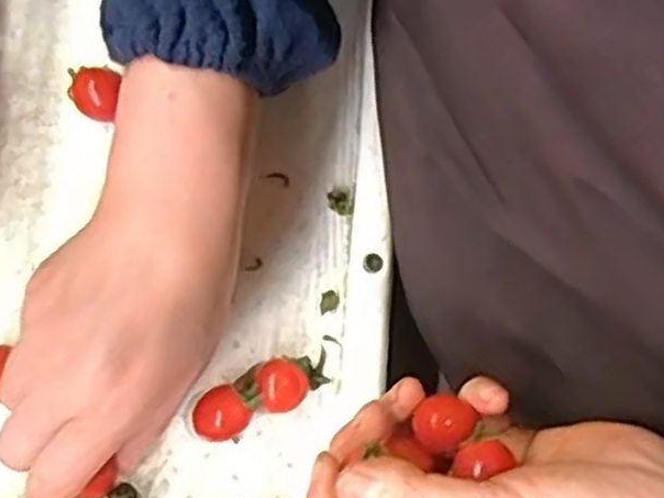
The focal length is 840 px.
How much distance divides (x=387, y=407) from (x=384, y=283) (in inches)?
3.20

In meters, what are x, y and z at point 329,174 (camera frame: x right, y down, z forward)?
(-0.001, -0.038, 0.424)

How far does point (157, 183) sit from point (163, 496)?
0.148 meters

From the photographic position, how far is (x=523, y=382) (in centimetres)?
36.9

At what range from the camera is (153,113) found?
33.7cm

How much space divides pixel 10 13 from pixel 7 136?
71 millimetres

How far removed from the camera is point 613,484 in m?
0.281

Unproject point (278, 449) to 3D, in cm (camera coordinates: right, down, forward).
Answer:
(-2.5, 9.3, 39.4)

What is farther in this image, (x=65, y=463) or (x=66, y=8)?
(x=66, y=8)

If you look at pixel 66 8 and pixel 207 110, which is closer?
pixel 207 110

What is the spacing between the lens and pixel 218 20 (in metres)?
0.321

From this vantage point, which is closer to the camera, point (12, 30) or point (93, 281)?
point (93, 281)

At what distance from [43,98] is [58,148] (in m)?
0.030

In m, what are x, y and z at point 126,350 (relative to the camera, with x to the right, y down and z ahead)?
(-0.081, 0.040, 0.333)

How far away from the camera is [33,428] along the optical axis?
0.342 metres

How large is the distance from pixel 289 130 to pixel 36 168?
5.08 inches

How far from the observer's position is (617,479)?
0.933 feet

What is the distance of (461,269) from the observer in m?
0.370

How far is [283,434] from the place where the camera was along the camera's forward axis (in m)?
0.396

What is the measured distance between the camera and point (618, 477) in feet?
0.936

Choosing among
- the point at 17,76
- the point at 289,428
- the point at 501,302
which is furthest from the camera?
the point at 17,76

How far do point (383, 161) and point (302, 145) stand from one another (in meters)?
0.046

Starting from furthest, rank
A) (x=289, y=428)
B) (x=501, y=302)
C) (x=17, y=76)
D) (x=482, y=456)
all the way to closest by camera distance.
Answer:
1. (x=17, y=76)
2. (x=289, y=428)
3. (x=501, y=302)
4. (x=482, y=456)
